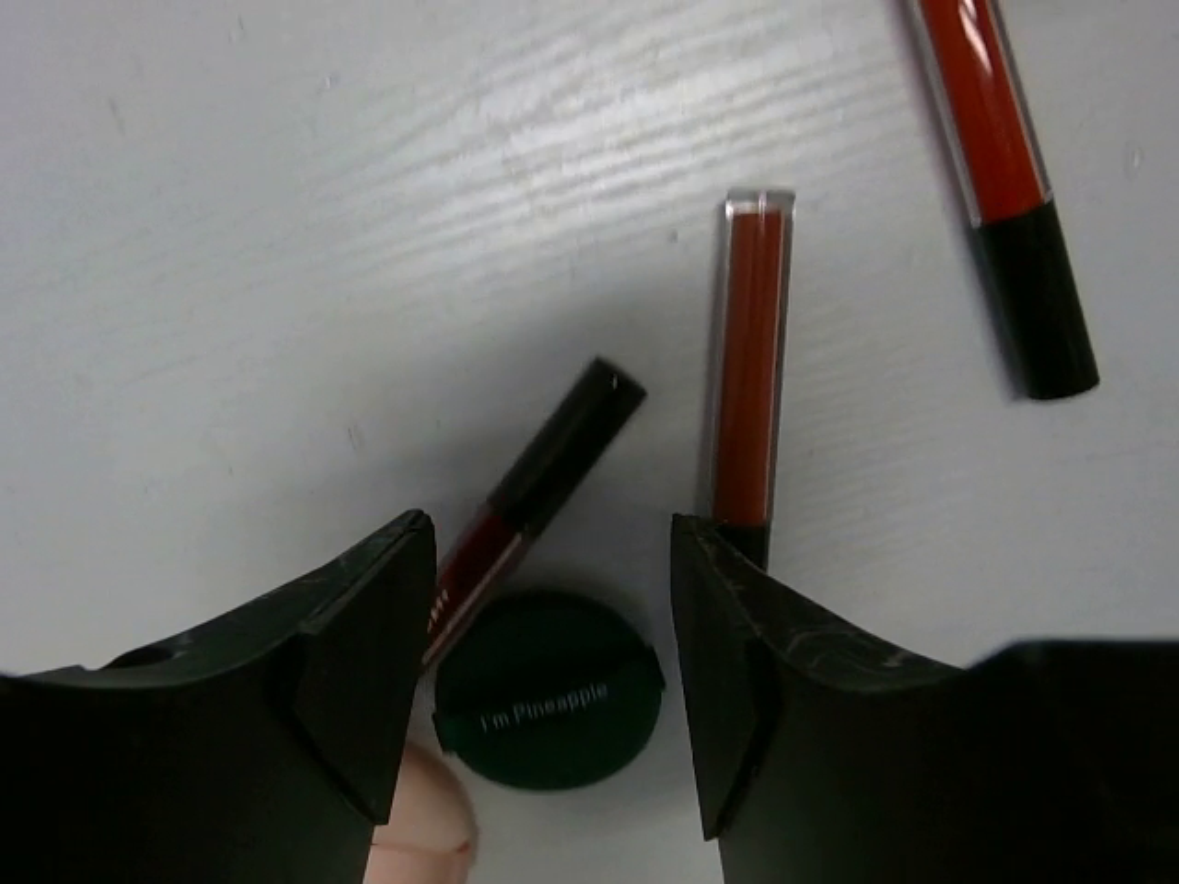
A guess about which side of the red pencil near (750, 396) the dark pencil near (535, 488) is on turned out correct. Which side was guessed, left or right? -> left
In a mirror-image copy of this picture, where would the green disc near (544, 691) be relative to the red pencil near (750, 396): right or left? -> right
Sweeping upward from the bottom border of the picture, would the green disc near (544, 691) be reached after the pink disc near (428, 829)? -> yes
